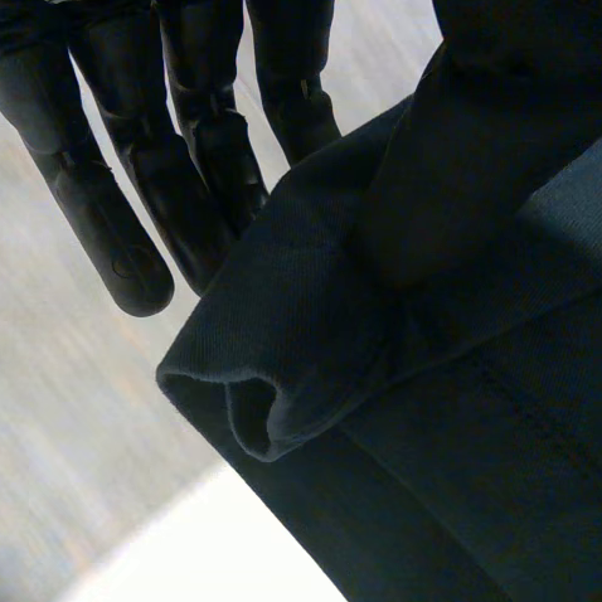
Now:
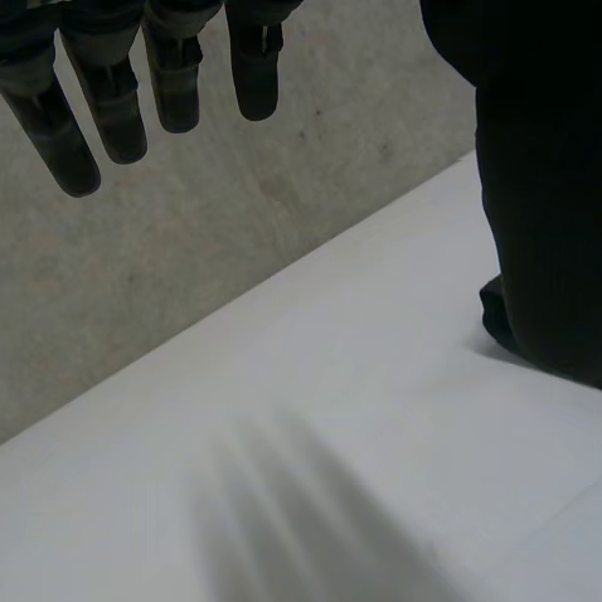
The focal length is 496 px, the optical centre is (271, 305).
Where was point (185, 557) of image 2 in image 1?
out of view
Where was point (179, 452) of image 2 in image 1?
out of view
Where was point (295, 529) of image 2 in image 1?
out of view
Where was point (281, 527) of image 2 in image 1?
out of view
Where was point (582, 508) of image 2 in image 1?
out of view
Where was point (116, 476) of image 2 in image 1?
out of view
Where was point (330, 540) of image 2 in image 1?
out of view
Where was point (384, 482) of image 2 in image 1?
out of view
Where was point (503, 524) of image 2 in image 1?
out of view
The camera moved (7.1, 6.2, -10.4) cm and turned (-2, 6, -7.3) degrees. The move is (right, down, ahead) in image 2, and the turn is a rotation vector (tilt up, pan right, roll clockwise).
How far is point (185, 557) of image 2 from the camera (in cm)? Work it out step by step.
In image 1: out of view, so can't triangulate
Depth by eye ~ 30.2 cm
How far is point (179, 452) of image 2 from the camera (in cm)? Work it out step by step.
In image 1: out of view, so can't triangulate
Depth by eye ~ 41.5 cm
